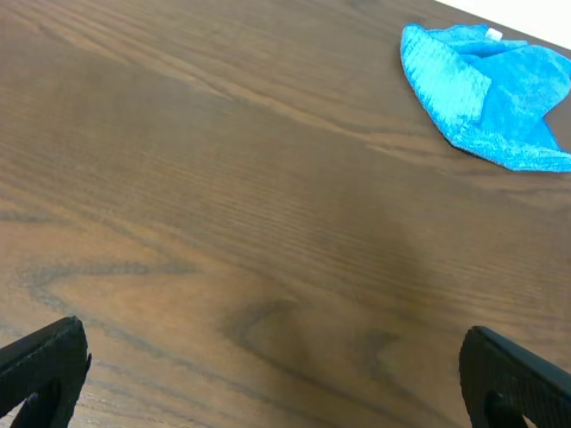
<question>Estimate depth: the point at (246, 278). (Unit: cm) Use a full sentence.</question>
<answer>The estimated depth of the point at (246, 278) from the camera is 28.8 centimetres.</answer>
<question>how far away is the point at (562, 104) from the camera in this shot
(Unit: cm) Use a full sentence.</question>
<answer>Measured from the camera, the point at (562, 104) is 51.2 centimetres away.</answer>
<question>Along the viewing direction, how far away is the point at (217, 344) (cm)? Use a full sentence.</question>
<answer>The z-distance from the camera to the point at (217, 344) is 26.0 centimetres.</answer>
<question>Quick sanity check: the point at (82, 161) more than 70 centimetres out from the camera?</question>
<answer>no</answer>
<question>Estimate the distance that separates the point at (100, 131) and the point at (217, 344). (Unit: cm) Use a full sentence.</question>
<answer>The distance separating the point at (100, 131) and the point at (217, 344) is roughly 20.5 centimetres.</answer>
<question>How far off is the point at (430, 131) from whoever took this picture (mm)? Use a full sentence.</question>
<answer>The point at (430, 131) is at a depth of 423 millimetres.</answer>
